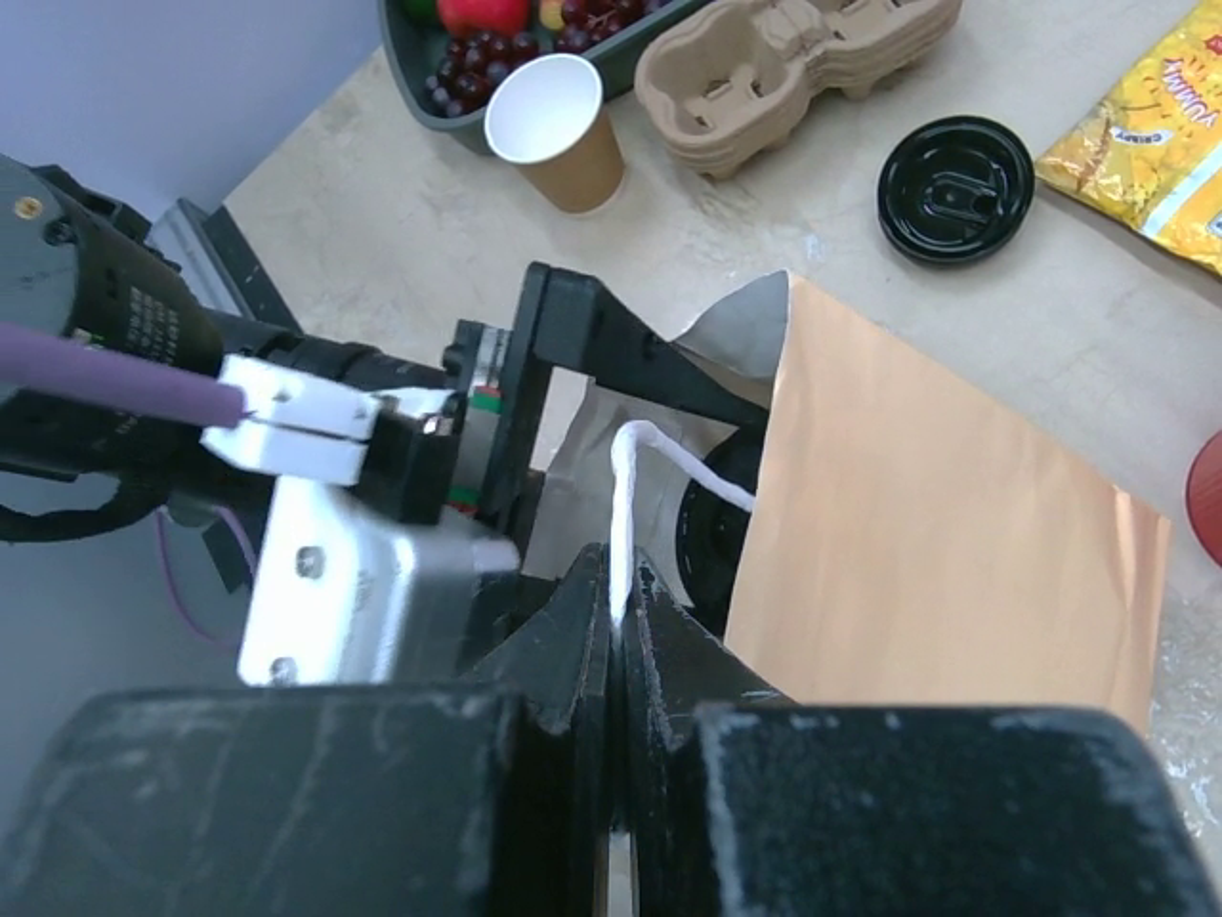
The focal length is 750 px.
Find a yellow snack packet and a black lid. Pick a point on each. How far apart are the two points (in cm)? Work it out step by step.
Yellow snack packet: at (1138, 161), depth ≈ 43.5 cm
Black lid: at (957, 186), depth ≈ 47.2 cm
Offset in the image plane ≈ 9.1 cm
Depth offset = 47.2 - 43.5 = 3.7 cm
Distance = sqrt(offset in the image plane^2 + depth offset^2) = sqrt(9.1^2 + 3.7^2) = 9.8 cm
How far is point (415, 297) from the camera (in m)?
0.630
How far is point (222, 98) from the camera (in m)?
0.709
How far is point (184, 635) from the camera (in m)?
0.610
